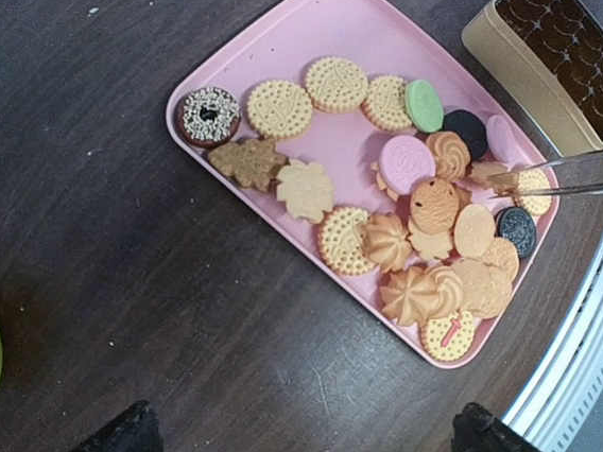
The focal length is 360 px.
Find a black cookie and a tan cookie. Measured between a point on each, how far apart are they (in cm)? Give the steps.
Black cookie: at (465, 123), depth ≈ 26.7 cm
Tan cookie: at (278, 105), depth ≈ 24.2 cm
Gap across the image ≈ 15.3 cm
Depth gap = 26.7 − 24.2 = 2.5 cm
Total distance = √(gap across the image² + depth gap²) = √(15.3² + 2.5²) = 15.5 cm
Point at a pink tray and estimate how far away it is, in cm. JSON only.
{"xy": [334, 17], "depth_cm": 26.7}
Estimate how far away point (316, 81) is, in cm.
24.8
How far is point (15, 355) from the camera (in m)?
0.207
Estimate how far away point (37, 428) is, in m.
0.205
